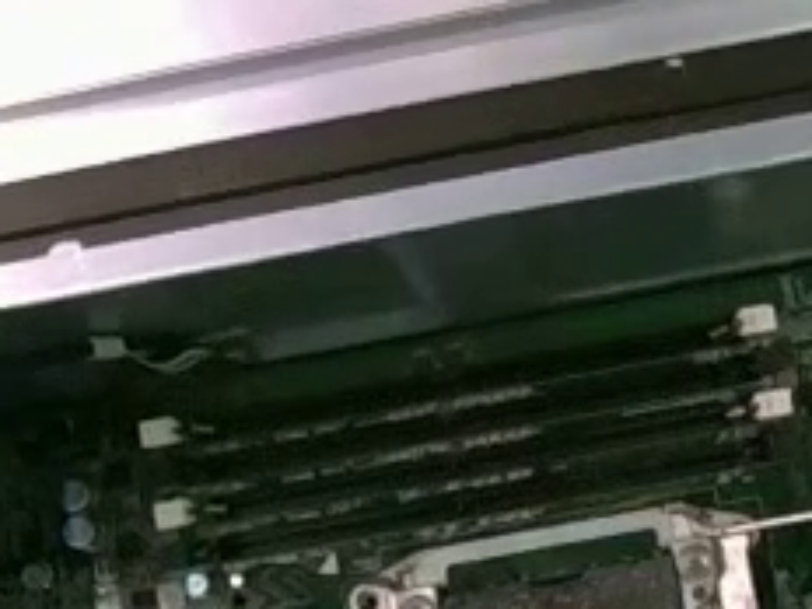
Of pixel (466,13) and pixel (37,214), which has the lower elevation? Pixel (466,13).
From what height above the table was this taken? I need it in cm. About 36.1 centimetres.
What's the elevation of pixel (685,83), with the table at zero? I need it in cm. About 16.2 centimetres.
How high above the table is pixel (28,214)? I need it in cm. About 16.1 centimetres.
